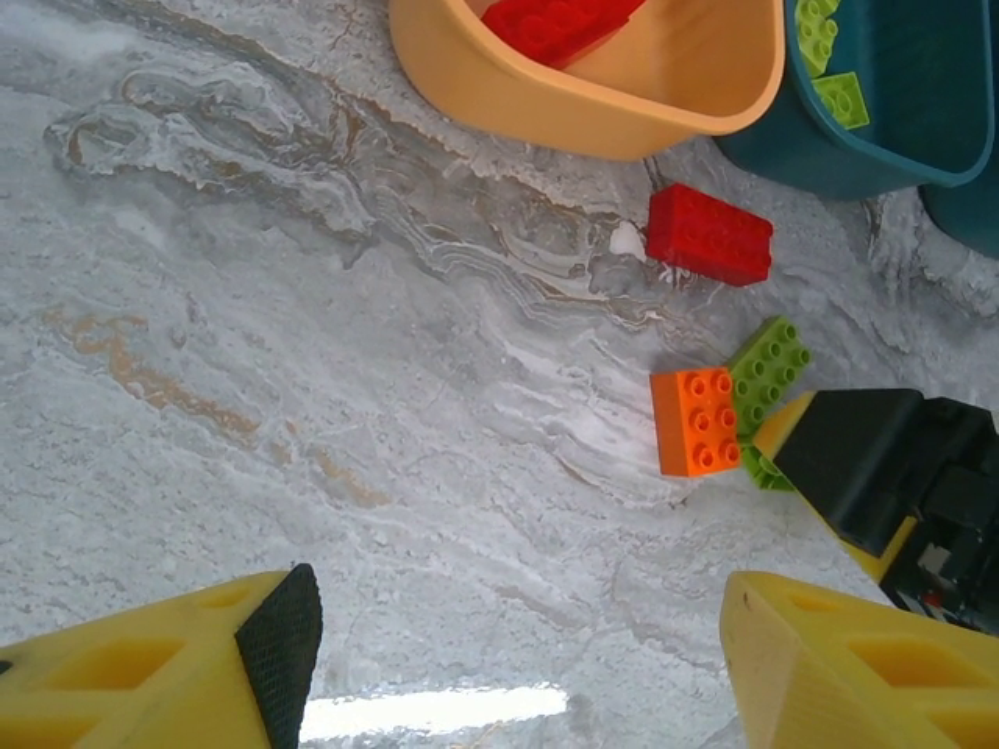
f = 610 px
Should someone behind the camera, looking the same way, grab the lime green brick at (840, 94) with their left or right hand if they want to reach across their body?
left

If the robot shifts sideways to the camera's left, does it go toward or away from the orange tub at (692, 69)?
away from

